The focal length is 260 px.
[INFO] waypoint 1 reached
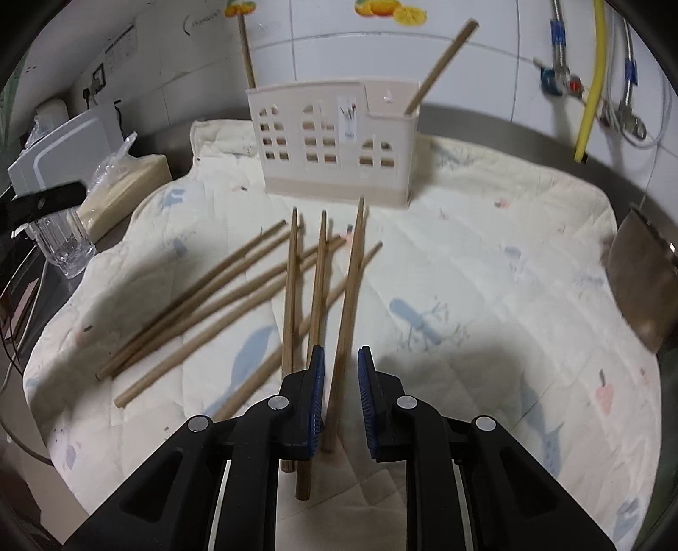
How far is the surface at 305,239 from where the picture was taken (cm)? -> 24.5
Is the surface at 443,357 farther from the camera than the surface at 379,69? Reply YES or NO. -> NO
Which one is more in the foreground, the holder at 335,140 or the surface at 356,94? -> surface at 356,94
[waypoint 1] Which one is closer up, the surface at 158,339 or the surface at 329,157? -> surface at 158,339
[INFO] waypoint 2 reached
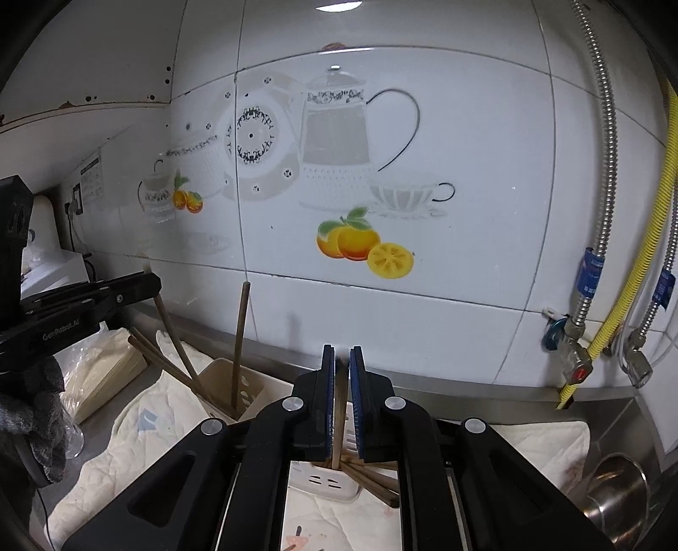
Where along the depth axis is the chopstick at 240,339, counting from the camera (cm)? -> 26.1
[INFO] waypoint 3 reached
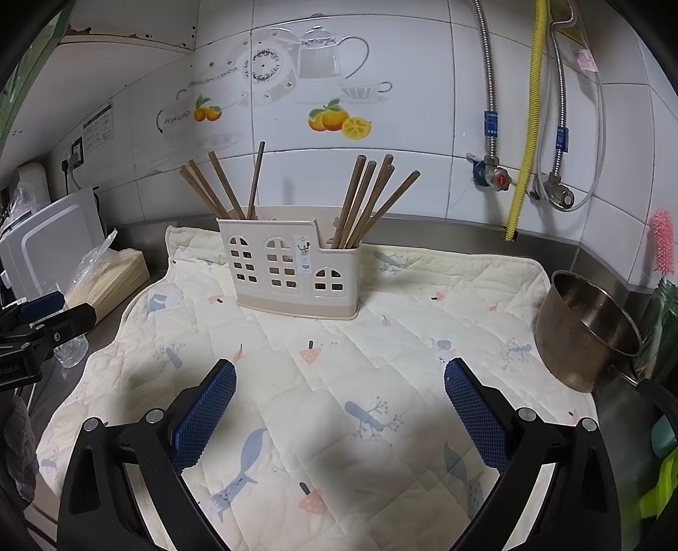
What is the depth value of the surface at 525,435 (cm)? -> 5.4
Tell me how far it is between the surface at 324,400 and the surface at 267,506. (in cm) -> 12.7
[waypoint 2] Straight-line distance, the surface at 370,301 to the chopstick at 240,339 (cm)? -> 14.6
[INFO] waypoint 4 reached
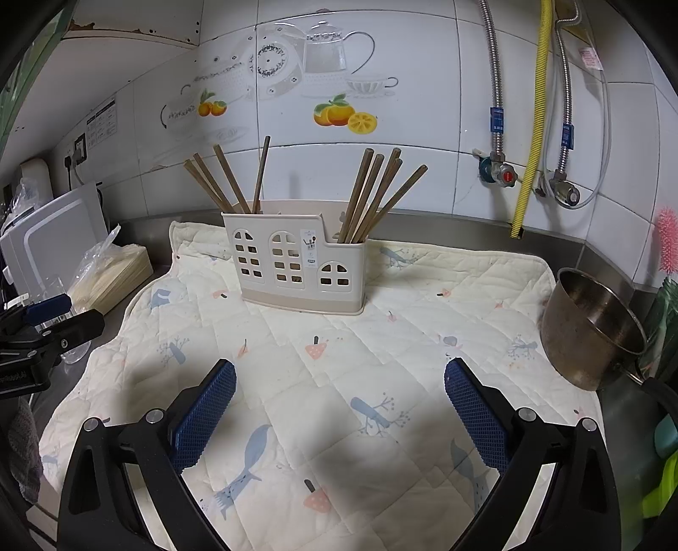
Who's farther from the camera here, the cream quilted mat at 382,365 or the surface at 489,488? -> cream quilted mat at 382,365
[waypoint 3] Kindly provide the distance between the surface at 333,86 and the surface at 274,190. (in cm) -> 20.9
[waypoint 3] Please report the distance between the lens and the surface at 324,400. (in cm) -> 25.4
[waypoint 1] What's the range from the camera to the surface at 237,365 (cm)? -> 15.6
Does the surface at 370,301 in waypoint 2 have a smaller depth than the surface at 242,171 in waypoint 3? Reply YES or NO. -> YES
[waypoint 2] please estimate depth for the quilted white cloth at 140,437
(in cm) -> 27.7
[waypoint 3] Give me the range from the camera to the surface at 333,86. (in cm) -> 31.8
